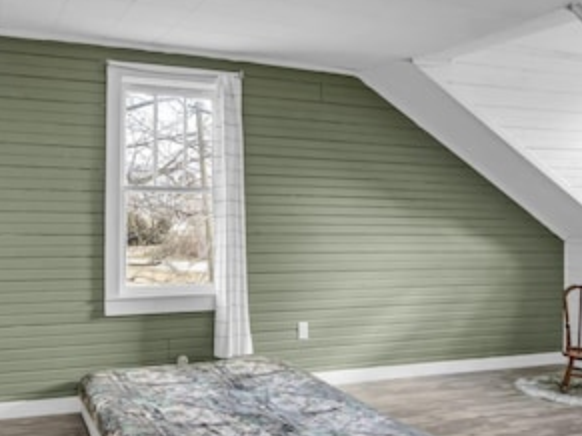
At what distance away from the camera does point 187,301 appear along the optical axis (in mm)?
4136

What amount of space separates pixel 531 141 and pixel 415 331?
1.70 metres

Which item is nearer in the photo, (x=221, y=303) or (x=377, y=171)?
(x=221, y=303)

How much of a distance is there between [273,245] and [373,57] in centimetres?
149

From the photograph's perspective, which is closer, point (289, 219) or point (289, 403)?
point (289, 403)

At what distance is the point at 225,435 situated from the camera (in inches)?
110

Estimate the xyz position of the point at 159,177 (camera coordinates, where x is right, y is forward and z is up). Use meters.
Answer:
(-0.94, 4.15, 0.29)

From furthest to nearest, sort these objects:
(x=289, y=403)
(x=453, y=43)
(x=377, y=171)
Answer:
(x=377, y=171)
(x=453, y=43)
(x=289, y=403)

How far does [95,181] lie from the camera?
3.85 metres

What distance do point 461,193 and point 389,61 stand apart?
4.83 feet

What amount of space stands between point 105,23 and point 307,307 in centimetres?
250

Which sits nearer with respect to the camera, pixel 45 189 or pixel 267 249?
pixel 45 189

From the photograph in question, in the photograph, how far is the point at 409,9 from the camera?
11.2 feet

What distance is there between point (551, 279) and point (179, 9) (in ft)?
13.7

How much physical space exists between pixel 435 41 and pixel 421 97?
744 millimetres

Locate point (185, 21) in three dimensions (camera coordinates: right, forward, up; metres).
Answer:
(-0.64, 3.53, 1.16)

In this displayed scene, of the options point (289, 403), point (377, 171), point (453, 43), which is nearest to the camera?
point (289, 403)

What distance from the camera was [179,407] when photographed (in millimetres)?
3135

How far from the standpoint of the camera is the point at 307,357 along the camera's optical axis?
466cm

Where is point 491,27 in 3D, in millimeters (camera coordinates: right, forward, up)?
(1113, 3762, 1096)

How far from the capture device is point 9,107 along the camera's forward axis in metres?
3.59

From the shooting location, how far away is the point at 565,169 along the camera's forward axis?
499 cm

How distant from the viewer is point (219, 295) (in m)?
4.13
